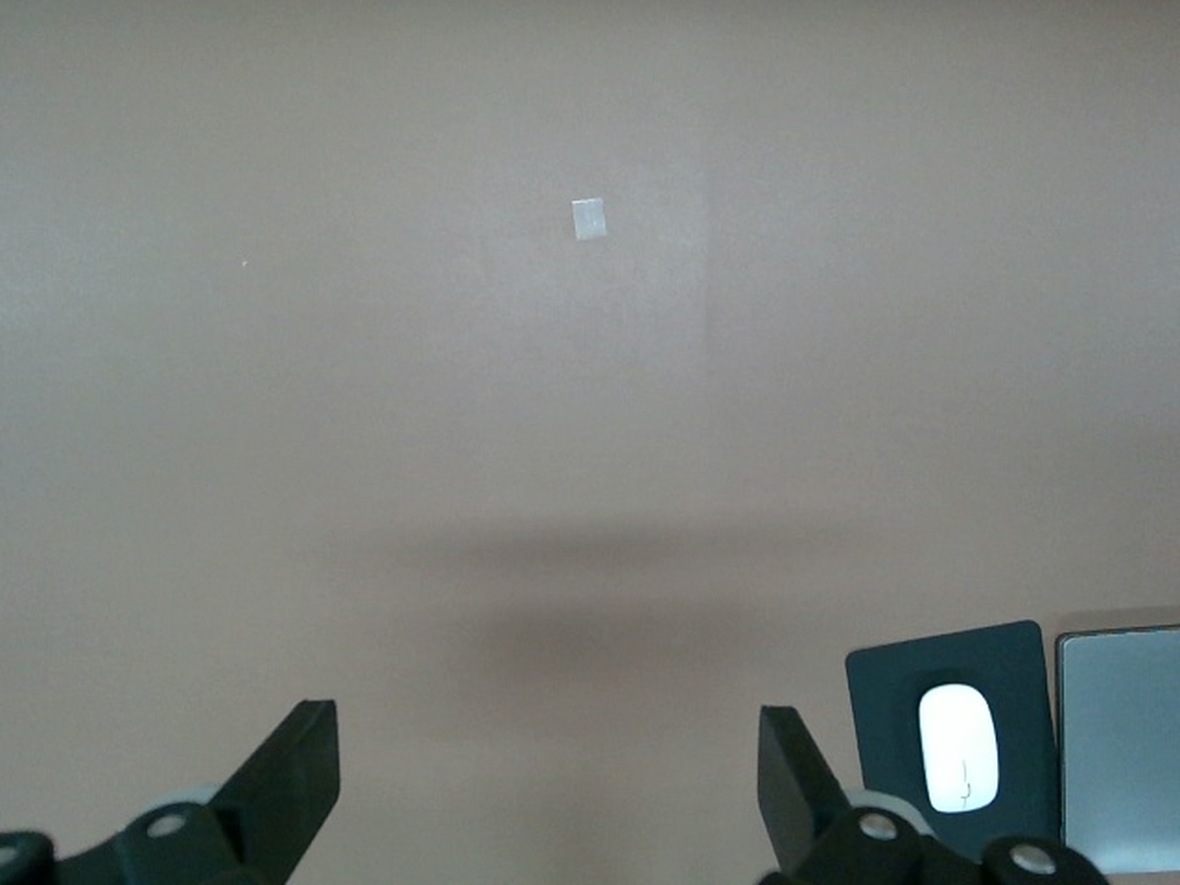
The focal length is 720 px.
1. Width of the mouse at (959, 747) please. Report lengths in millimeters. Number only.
58
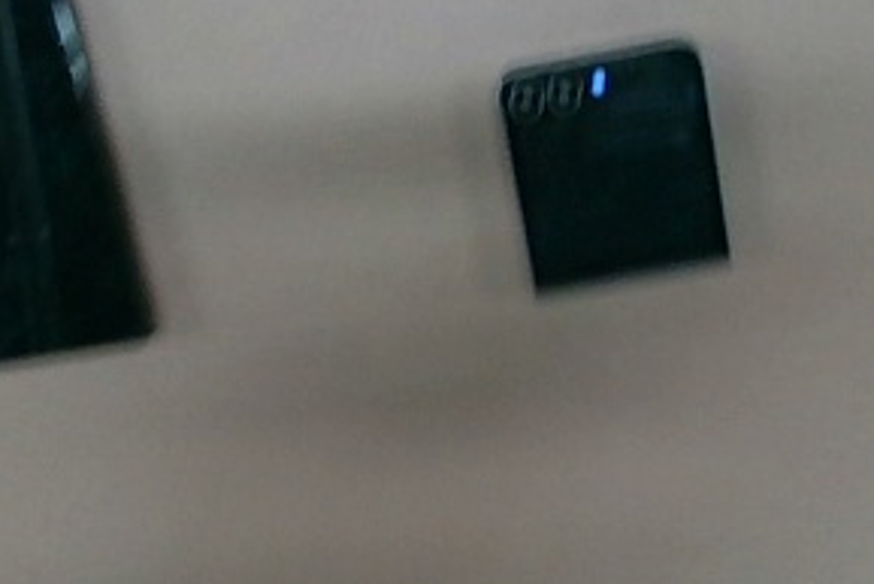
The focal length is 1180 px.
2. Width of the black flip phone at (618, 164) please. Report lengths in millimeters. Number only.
69
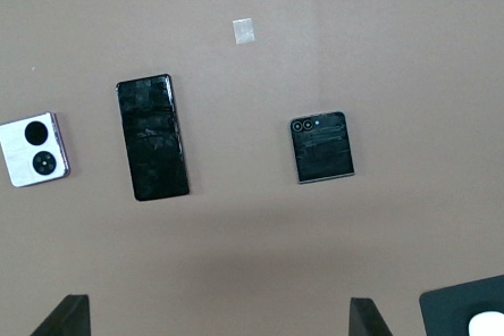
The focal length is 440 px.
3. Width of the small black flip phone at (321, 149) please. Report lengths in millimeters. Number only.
68
